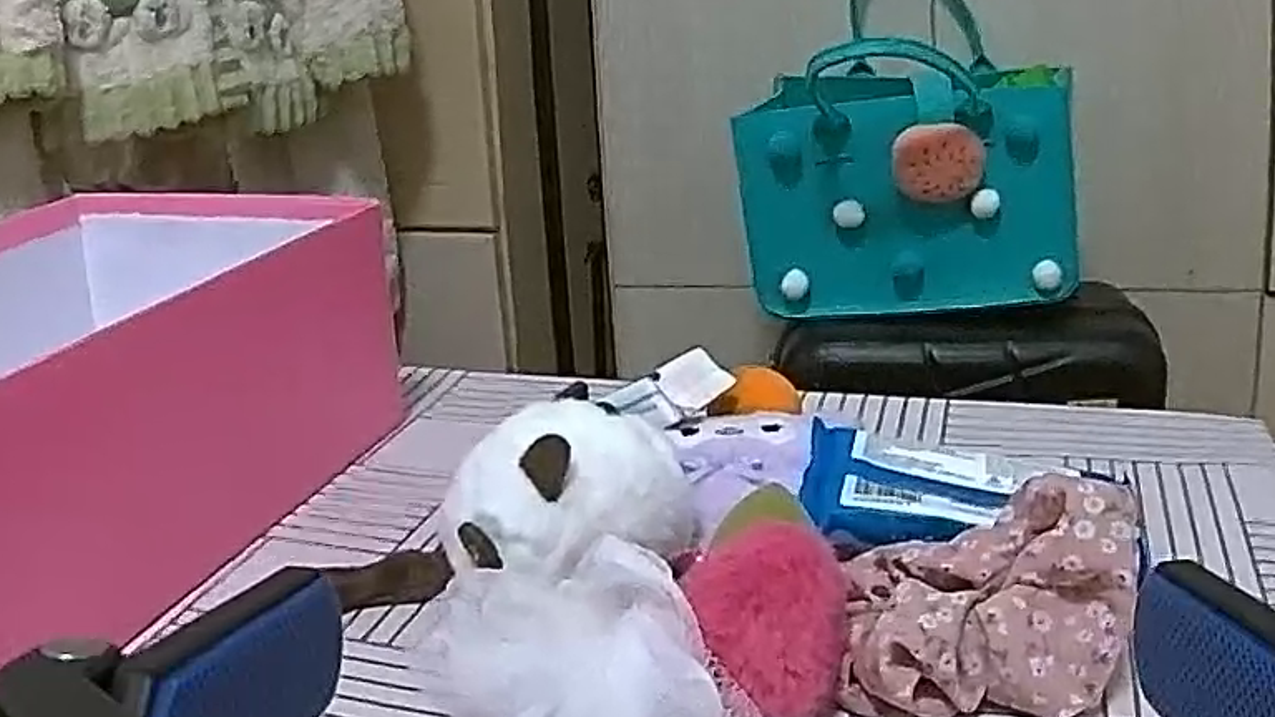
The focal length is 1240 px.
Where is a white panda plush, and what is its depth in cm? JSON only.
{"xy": [561, 478], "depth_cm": 37.6}
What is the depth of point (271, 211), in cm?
57.5
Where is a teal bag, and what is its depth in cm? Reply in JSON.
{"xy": [920, 186], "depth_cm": 105.2}
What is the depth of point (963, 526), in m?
0.420
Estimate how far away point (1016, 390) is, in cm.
106.0
